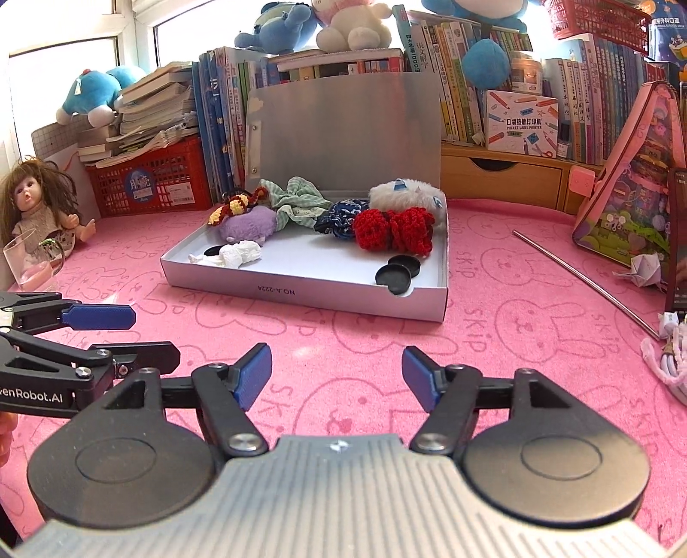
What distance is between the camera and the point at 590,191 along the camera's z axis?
324 millimetres

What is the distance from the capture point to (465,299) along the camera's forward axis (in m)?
0.280

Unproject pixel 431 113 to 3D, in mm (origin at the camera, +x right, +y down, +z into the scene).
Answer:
(132, -228, 403)

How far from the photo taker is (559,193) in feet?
1.332

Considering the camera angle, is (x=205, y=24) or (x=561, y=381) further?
(x=205, y=24)

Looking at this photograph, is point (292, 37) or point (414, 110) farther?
point (292, 37)

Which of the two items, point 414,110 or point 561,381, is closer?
point 561,381

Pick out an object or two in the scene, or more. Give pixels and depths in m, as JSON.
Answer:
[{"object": "metal rod", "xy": [586, 281], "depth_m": 0.275}]

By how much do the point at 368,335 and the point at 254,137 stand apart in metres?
0.401

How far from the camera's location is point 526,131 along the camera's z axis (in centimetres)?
38.8

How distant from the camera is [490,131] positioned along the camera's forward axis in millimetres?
410

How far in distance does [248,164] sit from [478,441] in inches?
20.91

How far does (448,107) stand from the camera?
46.0cm

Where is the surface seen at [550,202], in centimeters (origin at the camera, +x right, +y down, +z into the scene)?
(33.3, -11.2, 41.7)

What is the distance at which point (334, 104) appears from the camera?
44.8 cm

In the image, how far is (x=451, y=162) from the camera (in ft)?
1.460

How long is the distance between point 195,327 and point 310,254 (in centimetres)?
15.6

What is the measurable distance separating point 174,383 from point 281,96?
1.651 feet
